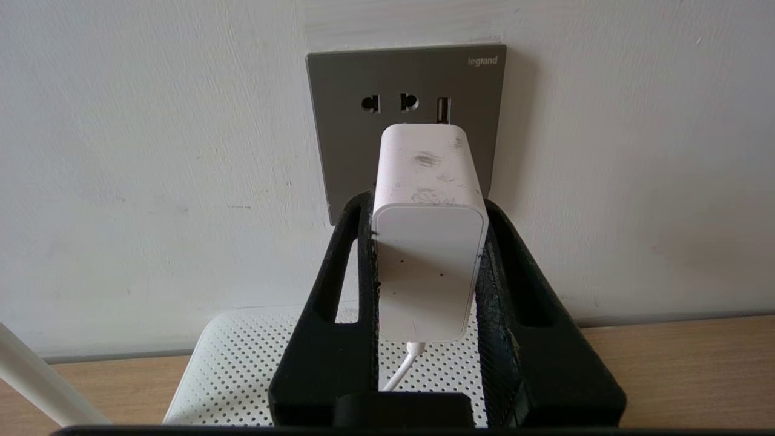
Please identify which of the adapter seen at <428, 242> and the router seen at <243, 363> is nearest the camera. the adapter
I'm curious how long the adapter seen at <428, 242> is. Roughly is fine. around 71 millimeters
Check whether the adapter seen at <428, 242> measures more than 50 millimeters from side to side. no
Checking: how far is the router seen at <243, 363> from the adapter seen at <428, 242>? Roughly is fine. around 162 millimeters
